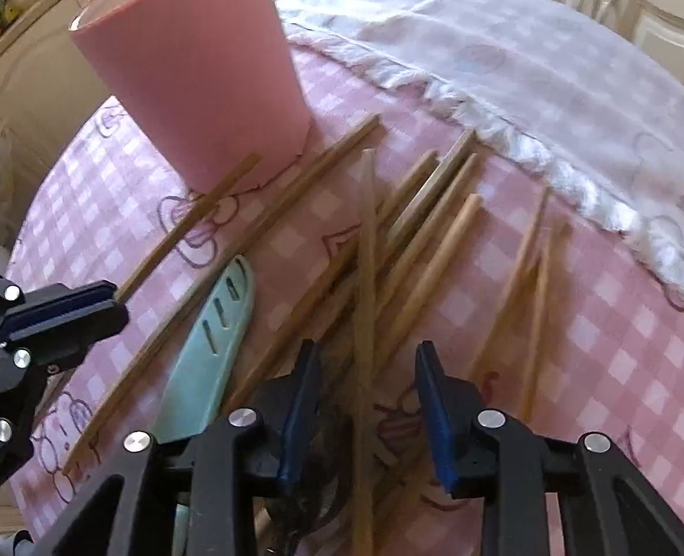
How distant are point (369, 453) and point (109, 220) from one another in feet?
0.614

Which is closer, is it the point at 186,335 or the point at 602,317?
the point at 602,317

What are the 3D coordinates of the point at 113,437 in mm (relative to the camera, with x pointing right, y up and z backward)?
(-111, -77, -134)

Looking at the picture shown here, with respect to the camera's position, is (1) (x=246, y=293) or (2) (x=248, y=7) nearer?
(2) (x=248, y=7)

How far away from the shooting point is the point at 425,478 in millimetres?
111

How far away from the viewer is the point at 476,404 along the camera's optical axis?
0.281 ft

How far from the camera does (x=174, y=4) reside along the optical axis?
0.077m

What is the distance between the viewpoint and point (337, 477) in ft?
0.373

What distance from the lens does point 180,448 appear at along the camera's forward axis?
0.246ft

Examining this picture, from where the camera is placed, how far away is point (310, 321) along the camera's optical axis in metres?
0.139

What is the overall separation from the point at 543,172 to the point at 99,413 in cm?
24.1

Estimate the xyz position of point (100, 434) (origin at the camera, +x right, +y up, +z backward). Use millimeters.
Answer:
(-120, -78, -136)

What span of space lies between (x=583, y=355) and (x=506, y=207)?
71 mm

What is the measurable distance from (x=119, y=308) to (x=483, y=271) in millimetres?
143

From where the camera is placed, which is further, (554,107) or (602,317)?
(554,107)

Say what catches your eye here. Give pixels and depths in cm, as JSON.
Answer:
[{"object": "teal sheathed knife", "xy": [209, 357], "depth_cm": 13.4}, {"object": "white fringed cloth", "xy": [540, 66], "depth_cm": 16.8}, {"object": "tall pink cup", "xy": [191, 54], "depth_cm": 9.7}, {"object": "blurred chopstick", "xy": [366, 263], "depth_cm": 14.2}]

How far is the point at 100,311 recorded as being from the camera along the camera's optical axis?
113 mm

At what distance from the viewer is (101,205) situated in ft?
0.615
